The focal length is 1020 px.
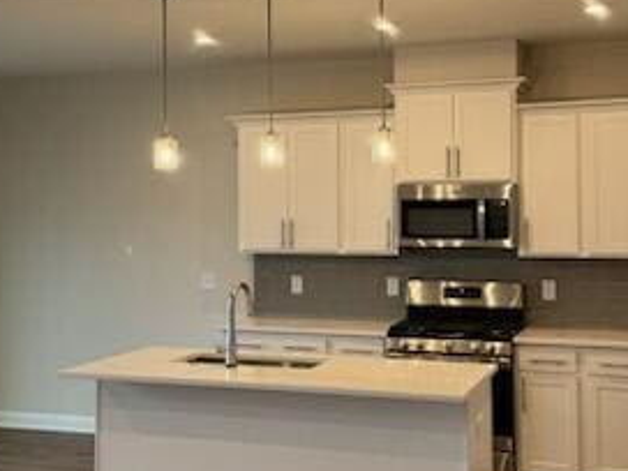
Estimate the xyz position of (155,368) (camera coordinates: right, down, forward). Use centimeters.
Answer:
(-77, 64, 491)

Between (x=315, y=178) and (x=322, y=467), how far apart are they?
260cm

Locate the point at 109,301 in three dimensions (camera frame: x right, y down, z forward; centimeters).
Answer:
(-155, 50, 767)

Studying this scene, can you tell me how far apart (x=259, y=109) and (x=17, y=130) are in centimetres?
203

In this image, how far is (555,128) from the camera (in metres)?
6.24

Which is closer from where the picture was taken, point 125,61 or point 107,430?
point 107,430

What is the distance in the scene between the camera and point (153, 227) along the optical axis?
753cm

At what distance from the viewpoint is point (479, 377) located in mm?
4684

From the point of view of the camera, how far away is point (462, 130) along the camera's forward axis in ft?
20.7

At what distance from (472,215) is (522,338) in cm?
80

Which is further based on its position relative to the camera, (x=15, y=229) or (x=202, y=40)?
(x=15, y=229)

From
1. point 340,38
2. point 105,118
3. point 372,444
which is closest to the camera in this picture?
point 372,444

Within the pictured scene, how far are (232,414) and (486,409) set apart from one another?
3.88 ft

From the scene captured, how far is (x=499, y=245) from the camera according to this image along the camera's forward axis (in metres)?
6.32

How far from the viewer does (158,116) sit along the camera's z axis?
24.6ft

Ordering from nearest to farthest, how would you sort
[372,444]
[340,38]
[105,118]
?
[372,444]
[340,38]
[105,118]

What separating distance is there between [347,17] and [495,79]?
1.12 m

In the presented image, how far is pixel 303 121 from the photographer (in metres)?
6.78

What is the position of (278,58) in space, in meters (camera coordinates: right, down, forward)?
(-0.25, -1.24, 7.11)

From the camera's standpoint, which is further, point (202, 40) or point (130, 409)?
point (202, 40)

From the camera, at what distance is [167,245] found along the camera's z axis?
24.6 ft

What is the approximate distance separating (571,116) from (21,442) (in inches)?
175

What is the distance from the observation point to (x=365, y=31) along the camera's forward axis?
20.0 feet
